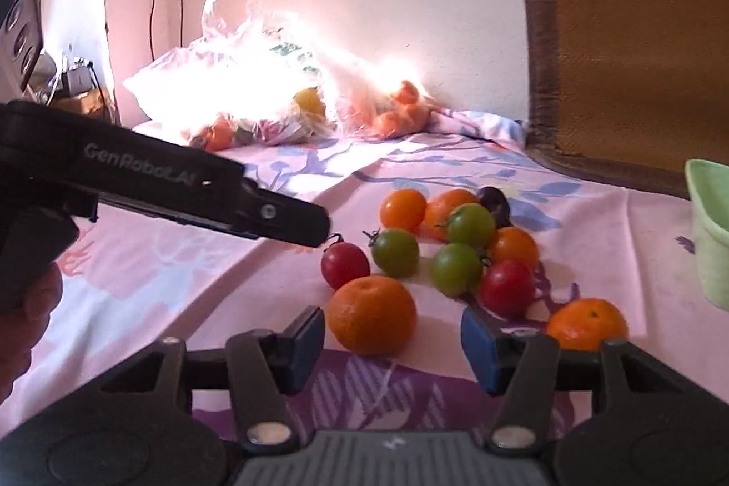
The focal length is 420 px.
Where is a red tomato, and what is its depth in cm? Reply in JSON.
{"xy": [345, 264], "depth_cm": 22.1}
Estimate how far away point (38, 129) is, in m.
0.089
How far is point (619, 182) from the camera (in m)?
0.370
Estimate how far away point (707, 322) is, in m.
0.186
